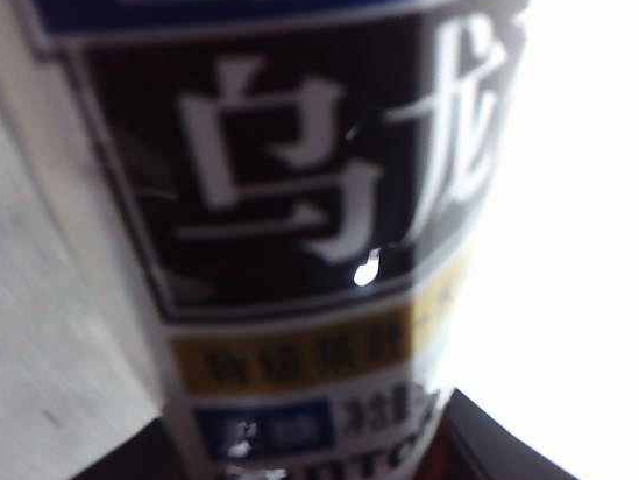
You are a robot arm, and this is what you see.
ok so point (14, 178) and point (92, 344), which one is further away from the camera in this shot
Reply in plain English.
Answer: As for point (14, 178) and point (92, 344), the farther away is point (92, 344).
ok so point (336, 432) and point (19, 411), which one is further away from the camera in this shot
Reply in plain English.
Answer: When point (336, 432) and point (19, 411) are compared by camera distance, the farther is point (19, 411).
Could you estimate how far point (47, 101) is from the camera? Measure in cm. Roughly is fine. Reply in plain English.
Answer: Seen from the camera, point (47, 101) lies at a depth of 4 cm.
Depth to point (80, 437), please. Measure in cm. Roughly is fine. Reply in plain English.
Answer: From the viewpoint of this photo, point (80, 437) is 28 cm away.
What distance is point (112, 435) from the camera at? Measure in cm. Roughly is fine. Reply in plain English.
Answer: The picture puts point (112, 435) at a depth of 30 cm.
